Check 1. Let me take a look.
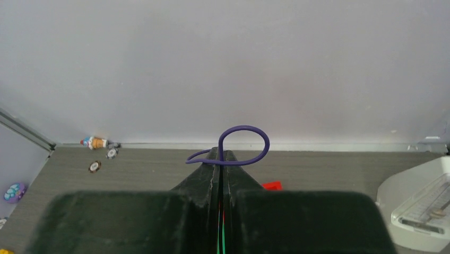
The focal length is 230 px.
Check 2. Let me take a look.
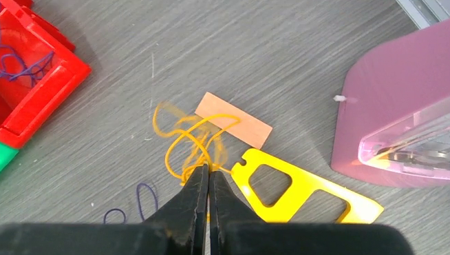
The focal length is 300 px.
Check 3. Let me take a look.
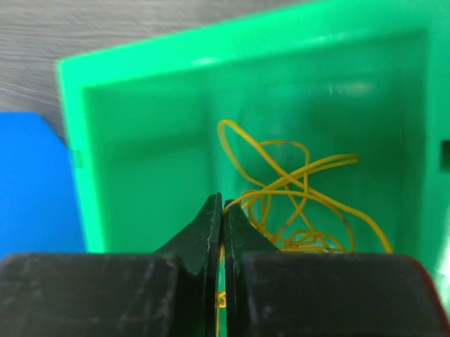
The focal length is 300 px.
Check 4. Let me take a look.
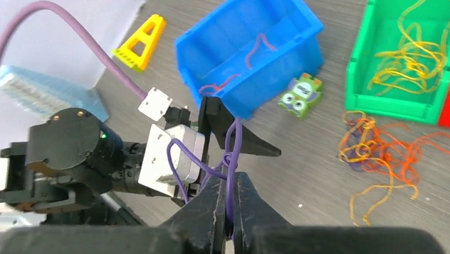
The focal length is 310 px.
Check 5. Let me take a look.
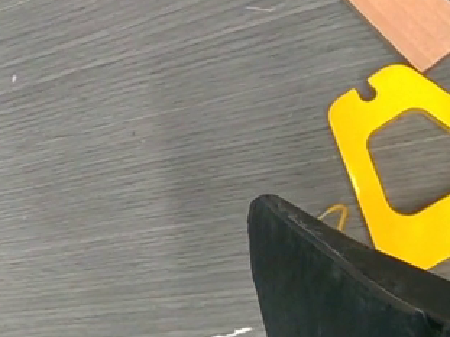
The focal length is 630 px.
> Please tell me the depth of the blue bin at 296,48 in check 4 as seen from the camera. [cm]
43.5
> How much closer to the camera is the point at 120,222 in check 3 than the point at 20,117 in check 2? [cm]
18.3
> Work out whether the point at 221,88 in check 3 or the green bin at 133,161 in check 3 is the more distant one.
point at 221,88 in check 3
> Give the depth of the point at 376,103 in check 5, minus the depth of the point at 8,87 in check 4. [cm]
-32.9
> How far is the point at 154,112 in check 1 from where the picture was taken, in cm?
57.7
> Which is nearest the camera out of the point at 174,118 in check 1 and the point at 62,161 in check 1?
point at 174,118 in check 1
